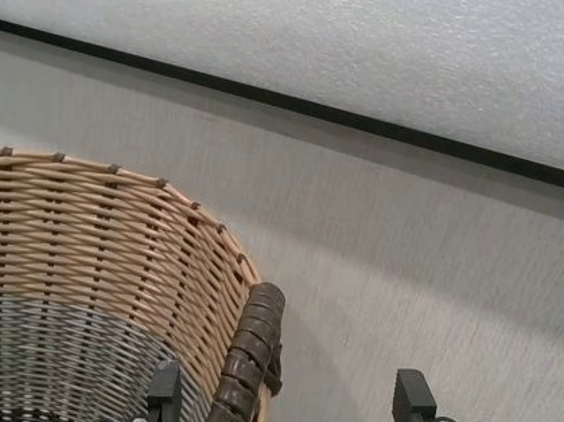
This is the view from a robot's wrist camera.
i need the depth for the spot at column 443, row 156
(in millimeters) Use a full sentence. From the lens, the spot at column 443, row 156 is about 419 millimeters away.
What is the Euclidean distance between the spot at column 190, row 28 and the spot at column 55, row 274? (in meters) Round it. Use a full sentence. distance from the spot at column 190, row 28 to the spot at column 55, row 274 is roughly 0.24 meters
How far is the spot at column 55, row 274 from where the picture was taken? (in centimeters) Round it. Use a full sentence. From where the picture was taken, the spot at column 55, row 274 is about 42 centimeters away.
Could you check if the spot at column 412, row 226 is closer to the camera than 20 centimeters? no
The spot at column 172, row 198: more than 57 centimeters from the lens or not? no
